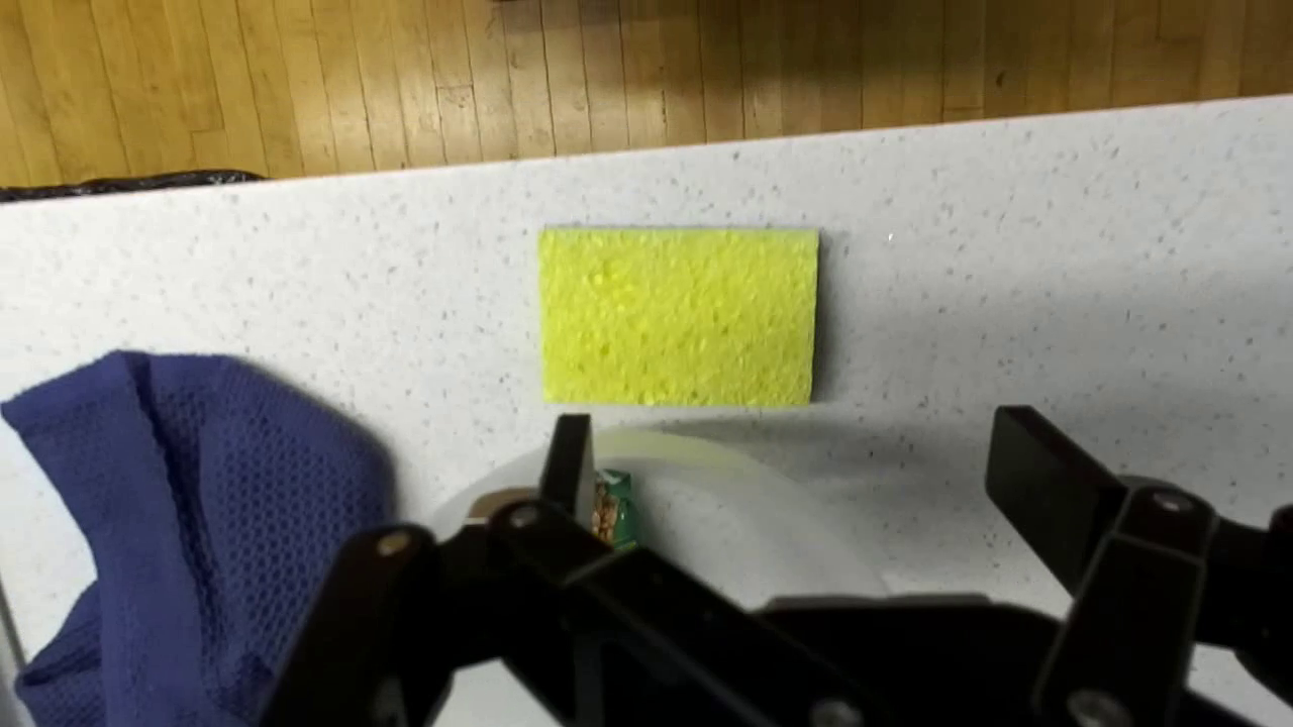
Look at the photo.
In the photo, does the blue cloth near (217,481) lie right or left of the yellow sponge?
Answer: left
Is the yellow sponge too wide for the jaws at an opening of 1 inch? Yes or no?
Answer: yes
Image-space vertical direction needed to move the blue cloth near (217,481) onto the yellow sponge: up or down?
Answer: up
